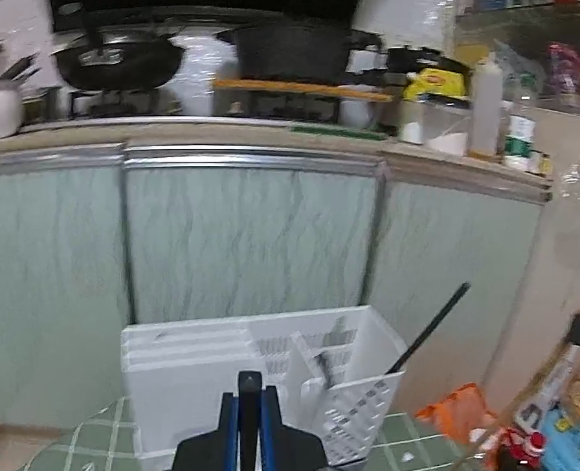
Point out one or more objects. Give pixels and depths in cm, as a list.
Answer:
- black chopstick (248, 449): 10.4 cm

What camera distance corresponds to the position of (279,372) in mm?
390

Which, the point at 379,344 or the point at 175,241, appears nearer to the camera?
the point at 379,344

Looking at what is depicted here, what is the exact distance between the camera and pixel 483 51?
3.466 ft

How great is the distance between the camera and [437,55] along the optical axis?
0.96 metres

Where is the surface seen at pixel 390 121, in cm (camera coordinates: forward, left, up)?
(102.6, -27.1, 31.4)

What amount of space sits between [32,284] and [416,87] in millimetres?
991

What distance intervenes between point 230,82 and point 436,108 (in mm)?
429

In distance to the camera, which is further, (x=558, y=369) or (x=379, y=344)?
(x=558, y=369)

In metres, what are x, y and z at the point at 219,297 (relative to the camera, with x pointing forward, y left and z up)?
(0.732, 0.133, -0.116)

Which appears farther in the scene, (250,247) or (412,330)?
(412,330)

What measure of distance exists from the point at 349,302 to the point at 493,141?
0.49m

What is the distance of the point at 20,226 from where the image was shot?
604mm

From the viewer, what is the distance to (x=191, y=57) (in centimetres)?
111.0

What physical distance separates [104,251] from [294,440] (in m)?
0.66

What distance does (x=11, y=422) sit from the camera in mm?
731

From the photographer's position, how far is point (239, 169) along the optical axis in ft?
2.18

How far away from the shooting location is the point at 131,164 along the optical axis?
622 millimetres
